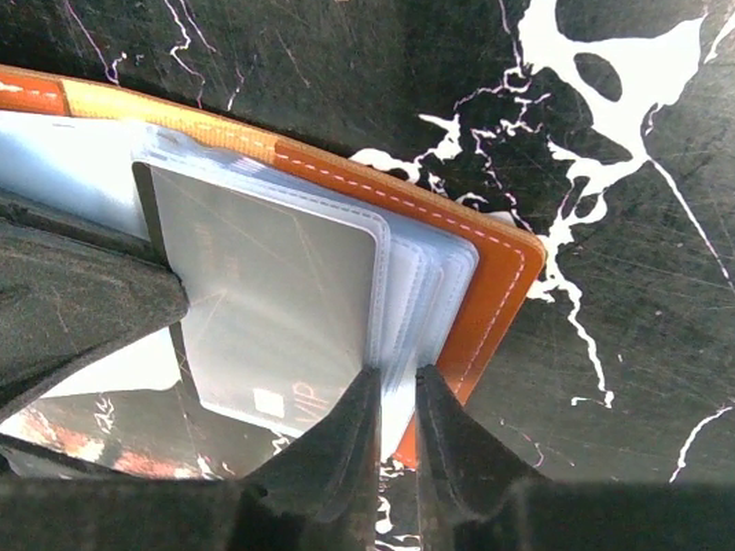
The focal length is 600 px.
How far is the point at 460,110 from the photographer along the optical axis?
0.10m

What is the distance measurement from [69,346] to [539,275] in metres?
0.10

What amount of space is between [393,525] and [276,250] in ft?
0.51

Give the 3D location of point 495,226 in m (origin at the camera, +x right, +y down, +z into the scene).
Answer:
(0.025, -0.010, 0.116)

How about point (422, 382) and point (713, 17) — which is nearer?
point (713, 17)

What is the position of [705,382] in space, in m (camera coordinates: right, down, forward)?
(0.079, 0.025, 0.132)

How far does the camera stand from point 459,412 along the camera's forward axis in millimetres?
106

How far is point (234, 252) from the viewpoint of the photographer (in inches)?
5.43

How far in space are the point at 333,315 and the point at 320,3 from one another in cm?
6.8

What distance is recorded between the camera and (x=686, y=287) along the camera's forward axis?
0.12 m

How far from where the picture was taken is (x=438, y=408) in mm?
109

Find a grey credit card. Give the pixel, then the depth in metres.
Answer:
(263, 308), 0.149 metres

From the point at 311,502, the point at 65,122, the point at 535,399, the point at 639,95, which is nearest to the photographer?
the point at 311,502

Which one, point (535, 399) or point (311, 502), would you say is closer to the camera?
point (311, 502)

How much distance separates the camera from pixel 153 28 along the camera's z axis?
4.48 inches

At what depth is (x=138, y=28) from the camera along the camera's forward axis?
0.377 ft

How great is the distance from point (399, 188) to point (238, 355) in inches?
3.05

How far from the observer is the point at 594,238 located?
0.12m
